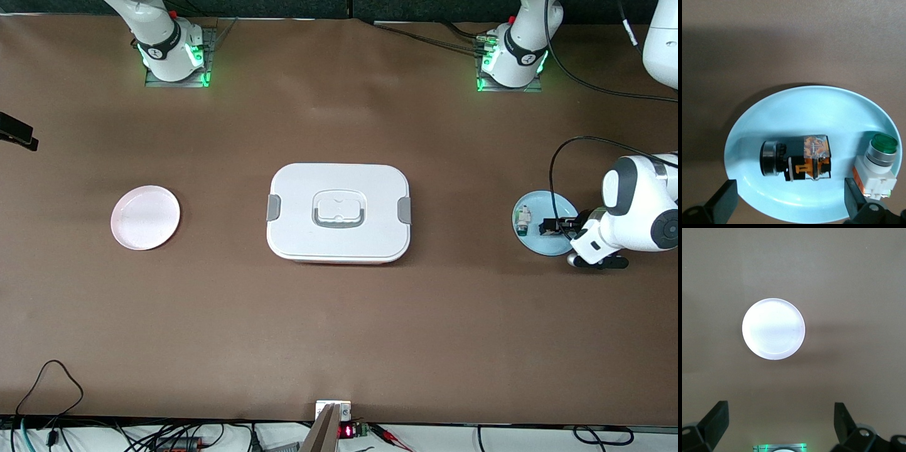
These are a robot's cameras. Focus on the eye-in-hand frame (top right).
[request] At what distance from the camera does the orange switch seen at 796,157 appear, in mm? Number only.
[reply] 162
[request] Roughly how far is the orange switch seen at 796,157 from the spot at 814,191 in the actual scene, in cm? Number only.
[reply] 8.9
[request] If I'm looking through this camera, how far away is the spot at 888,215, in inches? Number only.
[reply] 3.8
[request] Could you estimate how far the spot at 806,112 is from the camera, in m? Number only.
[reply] 0.177
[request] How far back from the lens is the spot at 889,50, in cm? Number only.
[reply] 15.3
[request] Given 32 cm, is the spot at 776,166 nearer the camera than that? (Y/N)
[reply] Y
